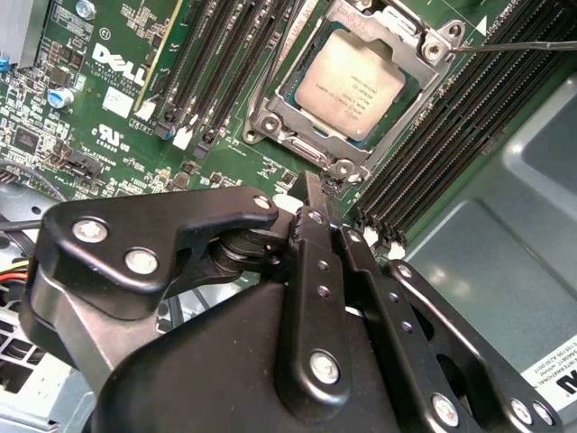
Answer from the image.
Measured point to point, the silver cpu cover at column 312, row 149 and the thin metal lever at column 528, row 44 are 10.0 centimeters apart.
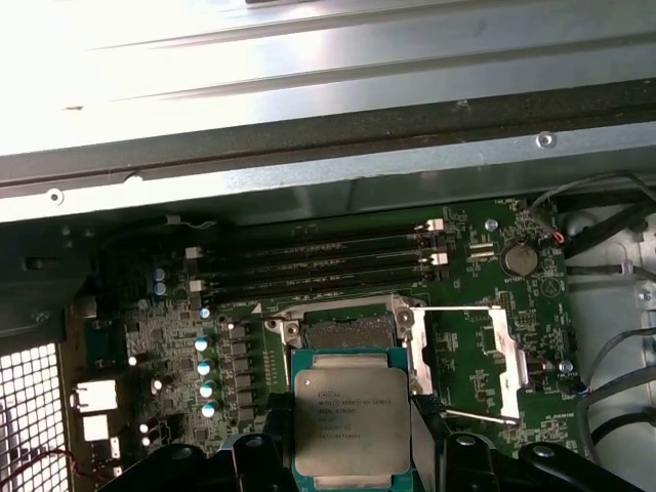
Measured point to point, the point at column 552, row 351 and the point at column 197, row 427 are 23.2 centimeters apart.
